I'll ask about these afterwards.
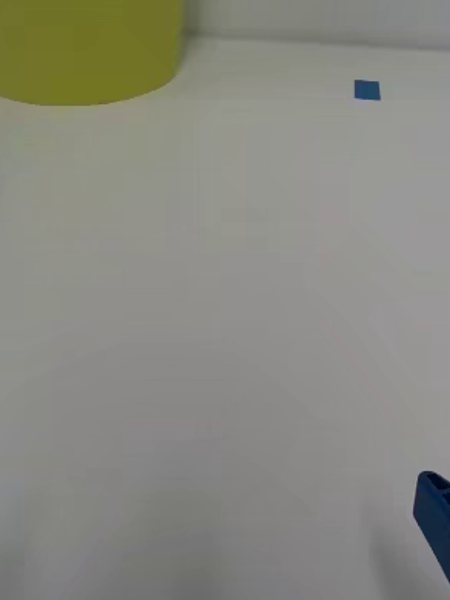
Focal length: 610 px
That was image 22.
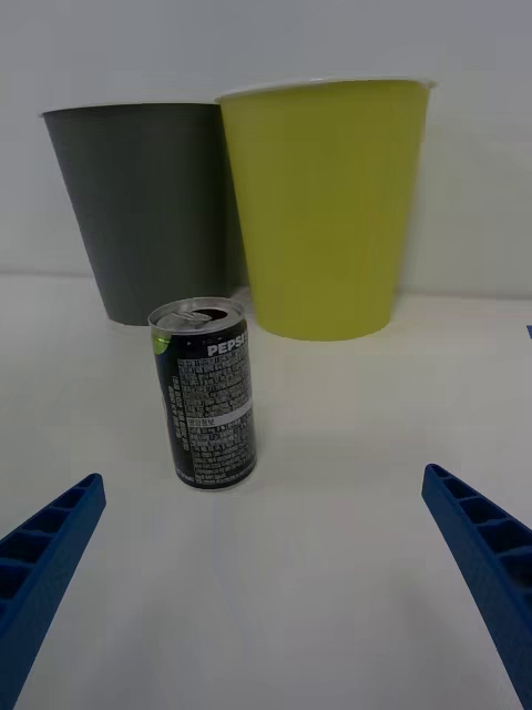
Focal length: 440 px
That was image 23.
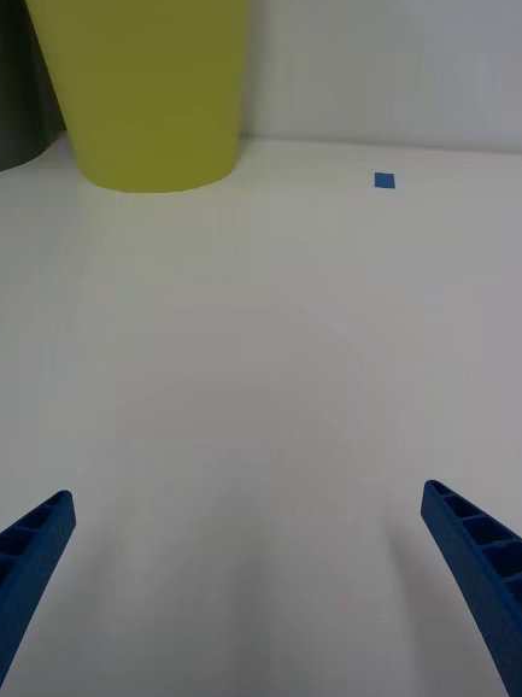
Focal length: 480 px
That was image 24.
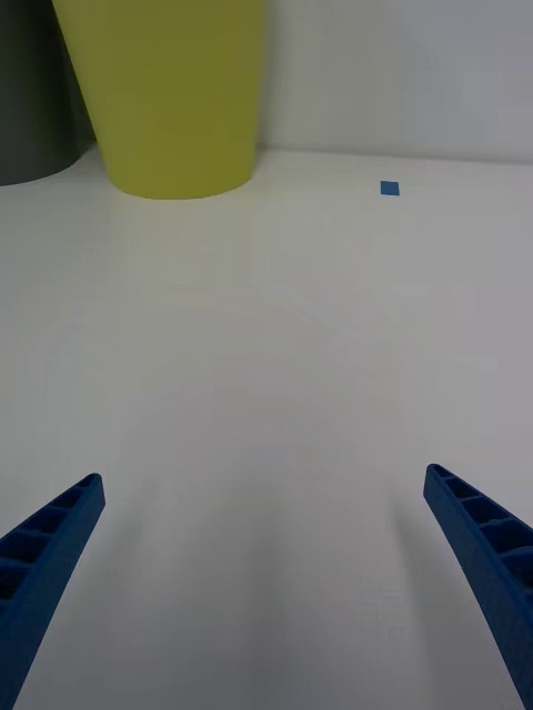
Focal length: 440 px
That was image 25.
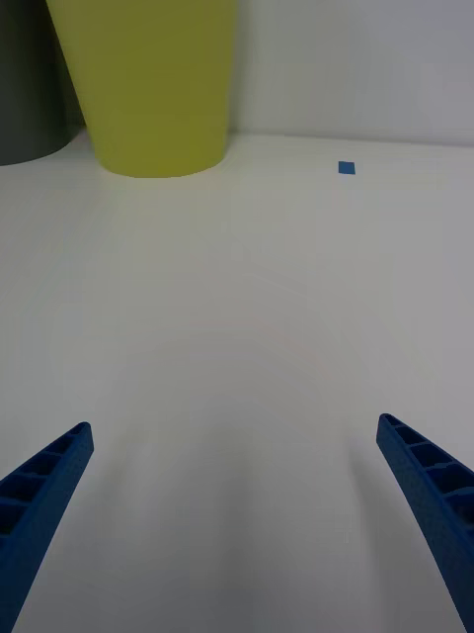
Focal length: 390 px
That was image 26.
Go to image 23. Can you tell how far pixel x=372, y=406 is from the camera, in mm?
The camera is 333 millimeters from pixel x=372, y=406.
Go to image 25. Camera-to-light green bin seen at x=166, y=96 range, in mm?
Approximately 361 millimeters.
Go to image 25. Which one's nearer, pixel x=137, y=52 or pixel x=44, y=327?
Pretty sure it's pixel x=44, y=327.
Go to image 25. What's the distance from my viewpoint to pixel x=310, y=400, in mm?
233 millimeters or so.
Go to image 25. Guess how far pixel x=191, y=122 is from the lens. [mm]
It's 380 millimeters away.
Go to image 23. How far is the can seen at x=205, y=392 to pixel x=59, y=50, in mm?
Approximately 600 millimeters.
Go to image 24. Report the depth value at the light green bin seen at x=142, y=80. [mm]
366 millimeters, roughly.
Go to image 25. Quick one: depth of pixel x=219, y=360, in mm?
About 256 millimeters from the camera.
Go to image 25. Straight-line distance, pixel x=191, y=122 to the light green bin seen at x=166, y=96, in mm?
It's about 29 millimeters.
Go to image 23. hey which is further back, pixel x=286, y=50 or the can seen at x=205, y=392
Farther: pixel x=286, y=50
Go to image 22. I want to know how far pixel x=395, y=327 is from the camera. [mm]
Maybe 263 millimeters.
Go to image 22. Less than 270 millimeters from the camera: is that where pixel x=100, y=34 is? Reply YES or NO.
NO.
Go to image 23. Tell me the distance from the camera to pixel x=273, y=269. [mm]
426 millimeters or so.
